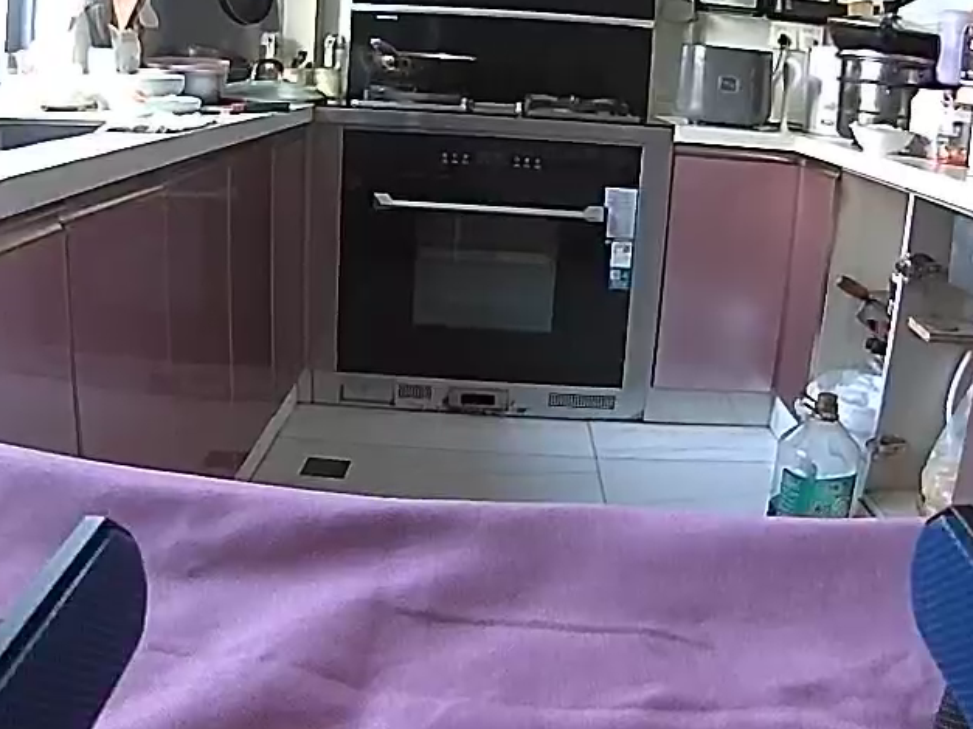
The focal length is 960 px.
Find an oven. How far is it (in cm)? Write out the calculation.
Position in the image: (498, 252)
Endpoints: (328, 255), (658, 274)
Size in pixels = sqrt((658 - 328)^2 + (274 - 255)^2) = 331 px
Real size ≈ 83.3 cm
Depth = focal length * real size / size in pixels = 960 * 83.3 / 331 = 241.6 cm
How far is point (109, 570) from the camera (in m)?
0.096
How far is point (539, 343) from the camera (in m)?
2.447
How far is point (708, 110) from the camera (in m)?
2.434
